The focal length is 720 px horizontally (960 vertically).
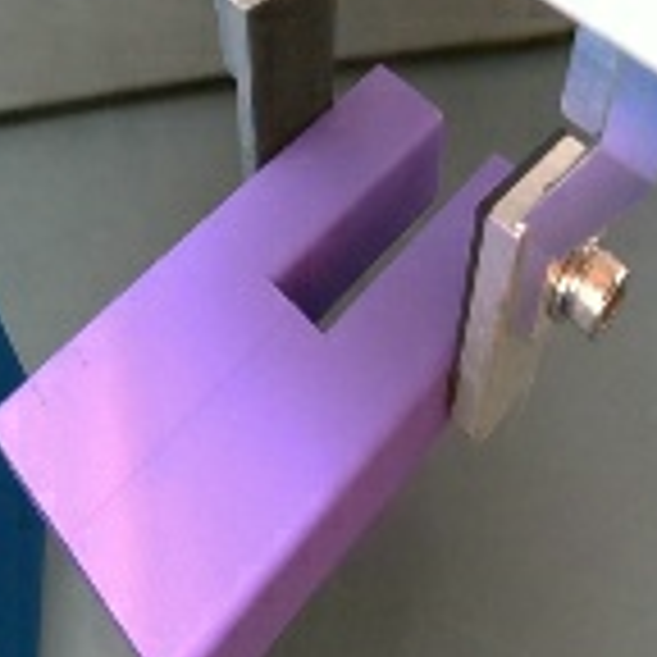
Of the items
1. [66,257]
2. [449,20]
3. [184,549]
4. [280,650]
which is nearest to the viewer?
[184,549]

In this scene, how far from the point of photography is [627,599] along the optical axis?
207 millimetres

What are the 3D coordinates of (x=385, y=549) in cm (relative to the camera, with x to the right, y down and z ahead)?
(1.7, 5.1, 21.5)

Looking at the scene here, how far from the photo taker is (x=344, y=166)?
164mm

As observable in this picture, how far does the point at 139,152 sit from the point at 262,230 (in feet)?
0.53

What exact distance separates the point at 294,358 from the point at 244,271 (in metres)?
0.02

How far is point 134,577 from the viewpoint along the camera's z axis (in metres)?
0.12

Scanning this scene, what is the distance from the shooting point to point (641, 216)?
0.28 meters

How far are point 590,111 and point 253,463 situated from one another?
70 millimetres

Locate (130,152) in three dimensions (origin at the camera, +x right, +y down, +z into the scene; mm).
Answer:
(-80, -53, 296)

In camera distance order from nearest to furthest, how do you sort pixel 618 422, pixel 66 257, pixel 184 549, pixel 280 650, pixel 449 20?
pixel 184 549 < pixel 280 650 < pixel 618 422 < pixel 66 257 < pixel 449 20

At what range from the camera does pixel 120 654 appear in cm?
20.0

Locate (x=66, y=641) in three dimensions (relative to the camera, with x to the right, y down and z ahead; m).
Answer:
(-0.076, 0.068, 0.201)

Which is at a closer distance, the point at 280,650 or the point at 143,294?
the point at 143,294

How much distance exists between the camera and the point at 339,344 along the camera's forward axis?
0.458 ft

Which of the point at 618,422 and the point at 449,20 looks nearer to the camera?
the point at 618,422

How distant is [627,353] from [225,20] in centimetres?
16.7

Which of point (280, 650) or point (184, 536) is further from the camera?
point (280, 650)

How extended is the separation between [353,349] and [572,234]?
44 mm

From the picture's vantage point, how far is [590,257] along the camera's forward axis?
0.381ft

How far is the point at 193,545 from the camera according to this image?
119 mm

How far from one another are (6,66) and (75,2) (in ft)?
0.11

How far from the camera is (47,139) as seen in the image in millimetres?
299
